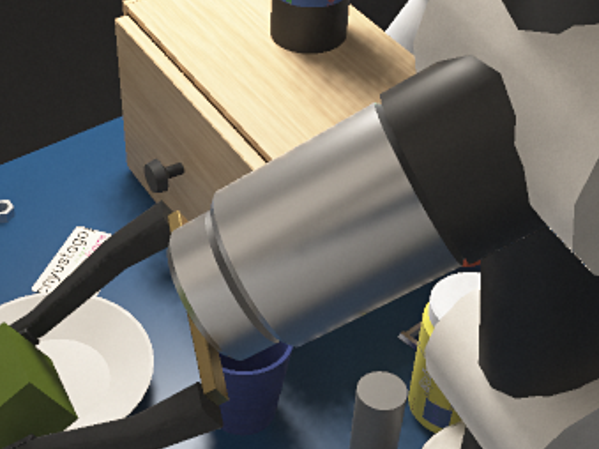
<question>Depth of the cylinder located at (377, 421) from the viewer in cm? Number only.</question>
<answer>72.1</answer>
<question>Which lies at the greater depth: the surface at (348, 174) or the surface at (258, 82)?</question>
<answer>surface at (258, 82)</answer>
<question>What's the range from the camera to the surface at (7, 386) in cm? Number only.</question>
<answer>43.9</answer>
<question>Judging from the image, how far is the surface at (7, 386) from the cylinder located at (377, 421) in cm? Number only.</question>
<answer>33.6</answer>
